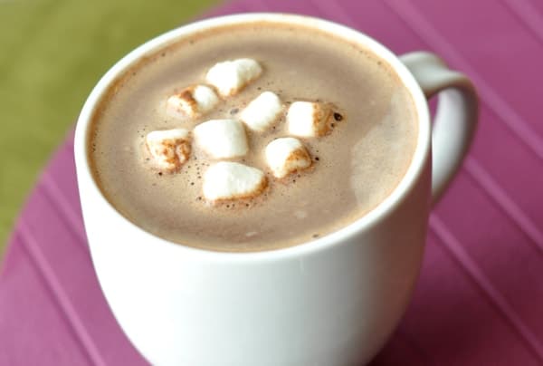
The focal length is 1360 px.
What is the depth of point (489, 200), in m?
0.407
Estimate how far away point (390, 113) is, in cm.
33.5
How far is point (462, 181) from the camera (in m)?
0.414
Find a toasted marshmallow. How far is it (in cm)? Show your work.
Location: (233, 181)
Opposite edges: (204, 183), (265, 179)
Size in pixels = √((265 − 204)² + (183 − 179)²) = 61 px
Real size ≈ 1.4 cm
Depth = focal length × real size ÷ size in pixels = 1360 × 1.4 ÷ 61 = 31.2 cm
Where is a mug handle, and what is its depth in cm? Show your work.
Location: (445, 115)
Opposite edges: (433, 53), (438, 200)
Size in pixels = √((438 − 433)² + (200 − 53)²) = 147 px
Real size ≈ 4.0 cm
Depth = focal length × real size ÷ size in pixels = 1360 × 4.0 ÷ 147 = 37.0 cm
